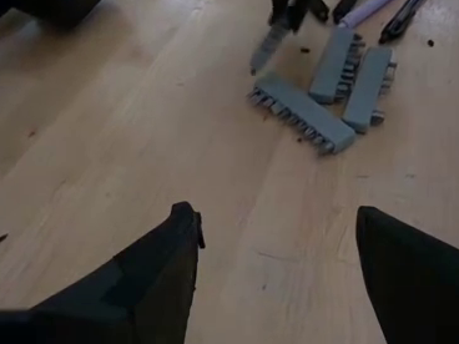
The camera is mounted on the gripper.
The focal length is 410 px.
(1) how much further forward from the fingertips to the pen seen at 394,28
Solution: Estimated 24.4 cm.
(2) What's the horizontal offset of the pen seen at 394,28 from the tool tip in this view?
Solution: Roughly 11.5 cm to the right for the pen seen at 394,28.
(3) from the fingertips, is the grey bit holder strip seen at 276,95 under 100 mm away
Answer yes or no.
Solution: no
